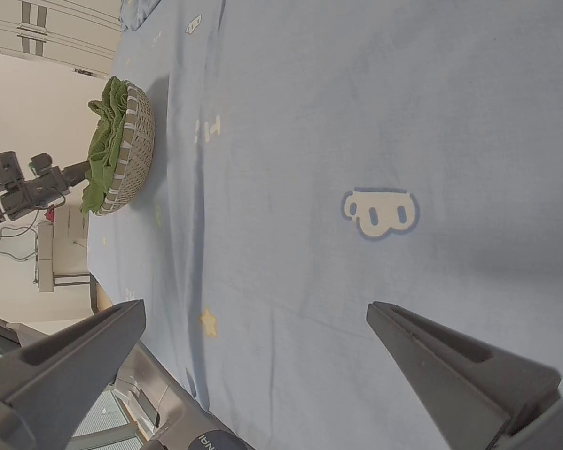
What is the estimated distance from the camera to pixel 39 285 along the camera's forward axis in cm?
191.4

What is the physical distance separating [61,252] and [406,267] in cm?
333.5

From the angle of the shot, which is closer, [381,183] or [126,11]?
[381,183]

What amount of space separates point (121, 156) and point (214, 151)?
0.534ft

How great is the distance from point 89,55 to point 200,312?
7.327 feet

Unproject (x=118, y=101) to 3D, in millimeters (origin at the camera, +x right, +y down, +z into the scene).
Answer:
(-284, -211, 331)

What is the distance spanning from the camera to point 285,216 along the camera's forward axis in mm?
214

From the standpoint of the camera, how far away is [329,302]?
0.615ft

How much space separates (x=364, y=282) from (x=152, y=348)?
41.6cm

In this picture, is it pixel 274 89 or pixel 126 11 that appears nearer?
pixel 274 89

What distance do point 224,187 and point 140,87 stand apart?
465mm

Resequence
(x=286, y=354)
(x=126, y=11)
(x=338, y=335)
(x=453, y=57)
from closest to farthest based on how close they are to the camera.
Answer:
(x=453, y=57) < (x=338, y=335) < (x=286, y=354) < (x=126, y=11)

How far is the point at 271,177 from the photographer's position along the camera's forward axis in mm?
224

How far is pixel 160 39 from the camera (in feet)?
1.412

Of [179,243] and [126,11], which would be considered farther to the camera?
[126,11]

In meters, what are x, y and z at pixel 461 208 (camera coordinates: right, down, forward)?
(0.109, -0.007, 0.130)

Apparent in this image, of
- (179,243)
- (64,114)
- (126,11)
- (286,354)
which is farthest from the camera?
(64,114)

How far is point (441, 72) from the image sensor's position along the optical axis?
128 mm

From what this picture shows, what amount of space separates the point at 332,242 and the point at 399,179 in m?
0.066

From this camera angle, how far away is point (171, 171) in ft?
1.115

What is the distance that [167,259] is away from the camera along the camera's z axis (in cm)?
35.2

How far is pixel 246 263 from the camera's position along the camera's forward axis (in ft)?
0.802

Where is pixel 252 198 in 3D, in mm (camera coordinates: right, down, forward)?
(-28, -26, 240)
